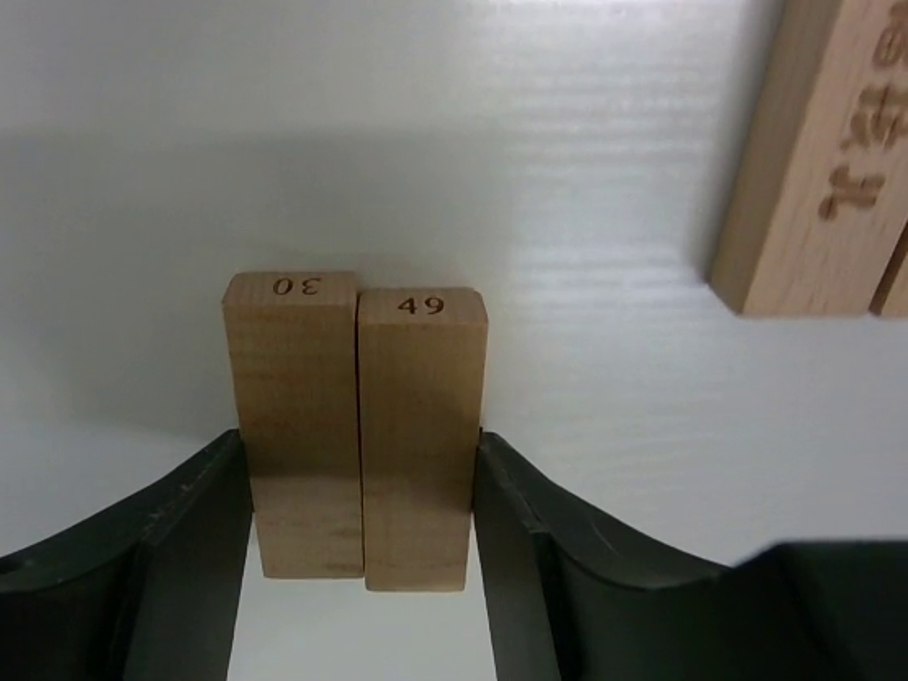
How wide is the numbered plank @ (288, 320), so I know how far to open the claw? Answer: About 2.4 centimeters.
